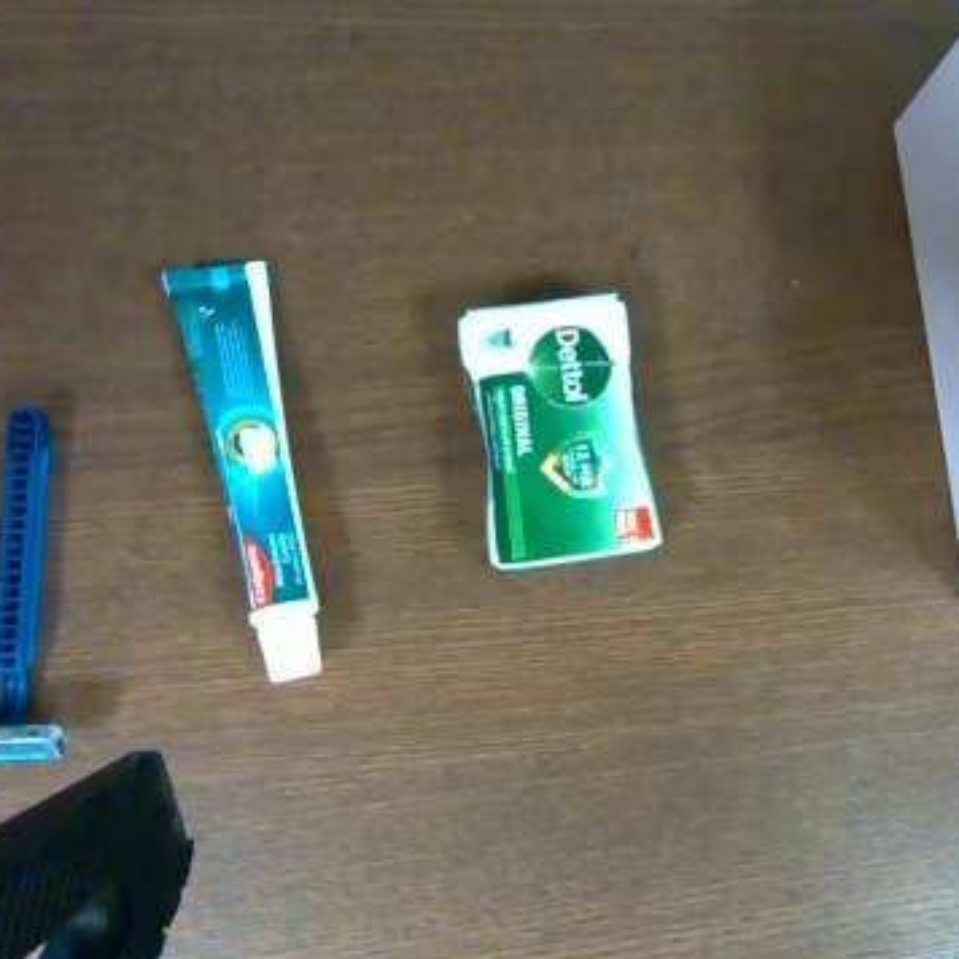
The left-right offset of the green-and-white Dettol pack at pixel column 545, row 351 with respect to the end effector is 2.1 cm left.
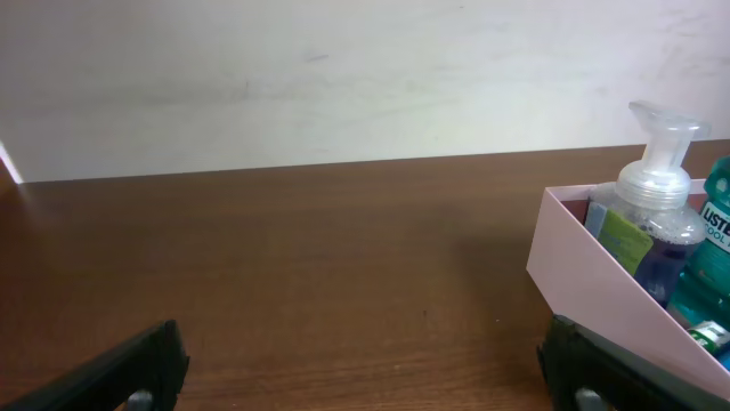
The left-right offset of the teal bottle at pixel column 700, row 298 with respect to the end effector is 26.6 cm right.
